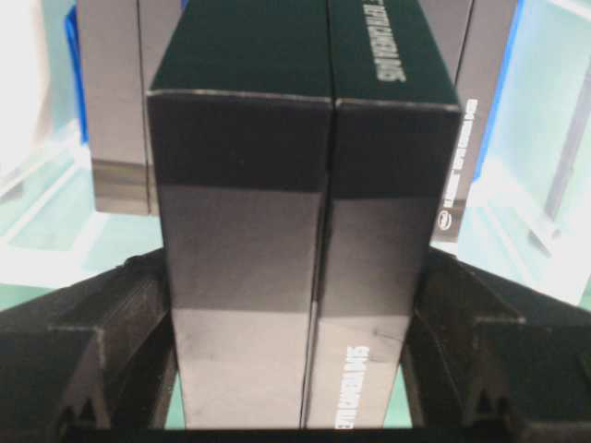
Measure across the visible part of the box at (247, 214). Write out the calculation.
True span ~ 3.0 cm
Edges: (161, 214), (322, 214)
Span in pixels = 322 - 161 = 161 px
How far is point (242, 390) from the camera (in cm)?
14.6
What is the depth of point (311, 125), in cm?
10.0
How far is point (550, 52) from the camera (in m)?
0.341
